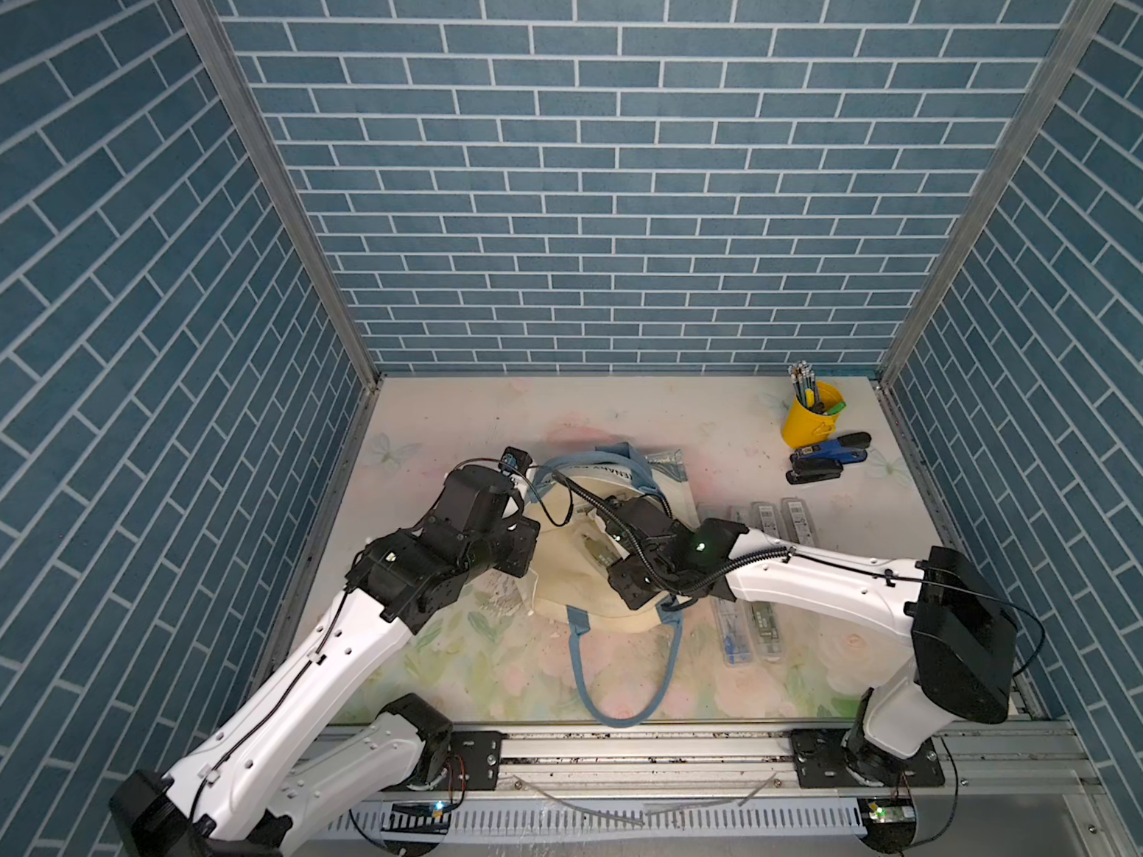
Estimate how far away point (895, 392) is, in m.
1.276
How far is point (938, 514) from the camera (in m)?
1.076
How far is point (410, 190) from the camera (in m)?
0.950
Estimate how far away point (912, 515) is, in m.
1.024
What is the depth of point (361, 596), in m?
0.474
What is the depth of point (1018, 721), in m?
0.810
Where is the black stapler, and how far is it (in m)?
(804, 470), 1.048 m
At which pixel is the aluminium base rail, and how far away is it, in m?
(588, 791), 0.737 m
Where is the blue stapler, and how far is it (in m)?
(852, 447), 1.072 m
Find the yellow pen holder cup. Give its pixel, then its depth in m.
(803, 428), 1.046 m
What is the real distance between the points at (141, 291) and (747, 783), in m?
1.004
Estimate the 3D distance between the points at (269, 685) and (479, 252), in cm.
81.6
